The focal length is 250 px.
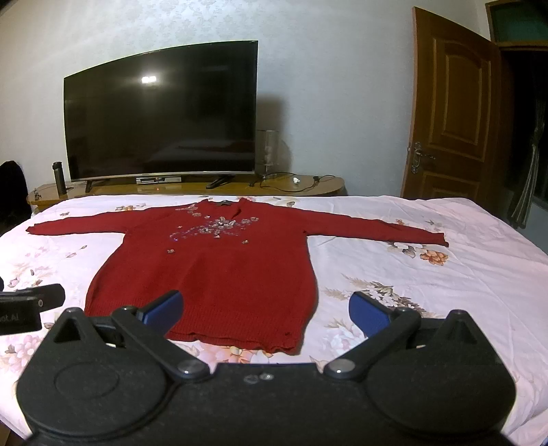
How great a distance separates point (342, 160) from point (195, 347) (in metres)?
1.47

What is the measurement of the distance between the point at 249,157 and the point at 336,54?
87.9cm

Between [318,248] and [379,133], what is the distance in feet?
4.17

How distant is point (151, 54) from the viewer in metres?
0.96

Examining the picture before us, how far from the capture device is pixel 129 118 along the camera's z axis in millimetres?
1105

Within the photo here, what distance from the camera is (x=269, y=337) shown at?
1.024 feet

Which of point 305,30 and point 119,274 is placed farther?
point 305,30

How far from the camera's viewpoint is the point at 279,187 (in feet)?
4.17

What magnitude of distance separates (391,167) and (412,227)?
42.23 inches

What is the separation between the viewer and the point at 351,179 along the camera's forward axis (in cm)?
155.9

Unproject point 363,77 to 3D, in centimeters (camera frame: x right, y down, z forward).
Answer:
(61.0, -96.8, 127.4)

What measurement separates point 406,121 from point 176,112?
1406 mm

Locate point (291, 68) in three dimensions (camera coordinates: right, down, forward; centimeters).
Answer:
(15.3, -98.1, 127.7)

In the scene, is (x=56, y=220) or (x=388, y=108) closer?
(x=56, y=220)

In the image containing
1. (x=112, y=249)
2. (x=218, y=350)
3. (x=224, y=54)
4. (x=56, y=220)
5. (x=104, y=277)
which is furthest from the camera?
(x=224, y=54)

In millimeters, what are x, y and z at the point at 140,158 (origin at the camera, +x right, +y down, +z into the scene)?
(-675, -401, 1207)

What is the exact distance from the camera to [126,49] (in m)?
1.19

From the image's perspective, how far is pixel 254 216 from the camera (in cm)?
68.5

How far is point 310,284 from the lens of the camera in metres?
0.41

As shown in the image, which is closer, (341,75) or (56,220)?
(56,220)

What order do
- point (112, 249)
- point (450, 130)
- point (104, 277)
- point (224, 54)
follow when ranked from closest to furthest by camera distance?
point (104, 277)
point (112, 249)
point (224, 54)
point (450, 130)

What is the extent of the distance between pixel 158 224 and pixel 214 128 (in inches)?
28.43

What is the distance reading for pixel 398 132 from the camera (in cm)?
140.9
